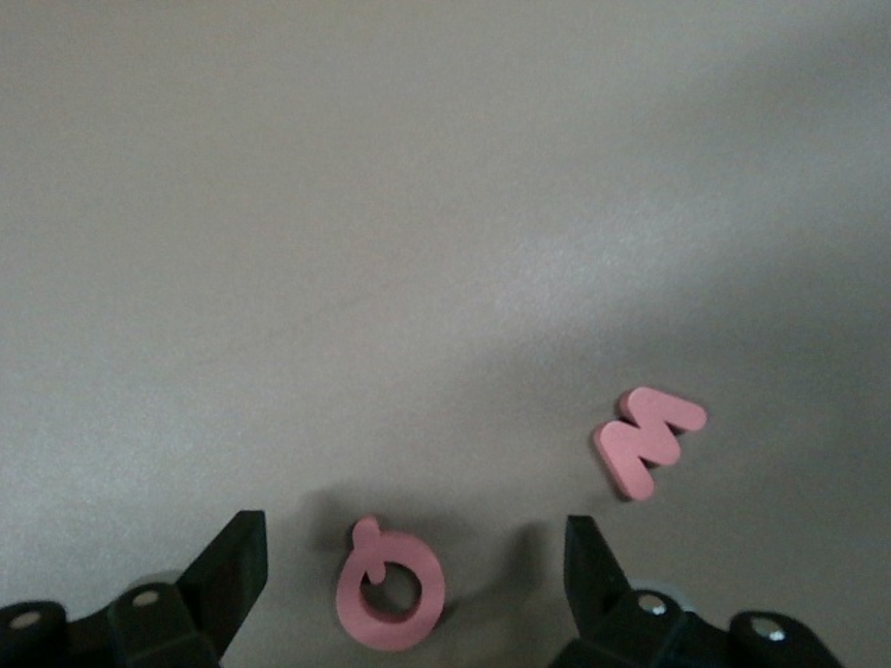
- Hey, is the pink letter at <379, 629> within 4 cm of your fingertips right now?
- yep
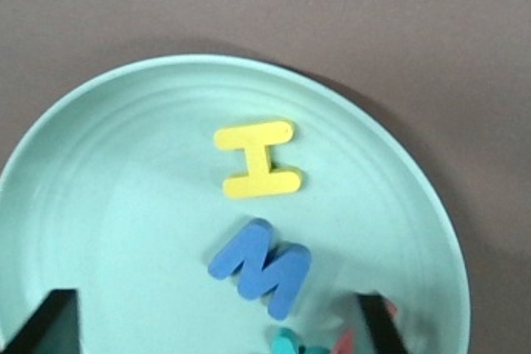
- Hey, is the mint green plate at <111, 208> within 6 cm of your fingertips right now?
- nope
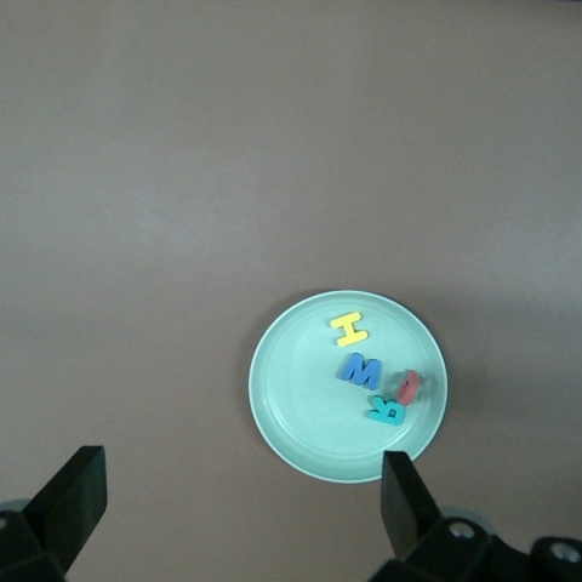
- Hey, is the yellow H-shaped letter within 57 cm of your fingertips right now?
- yep
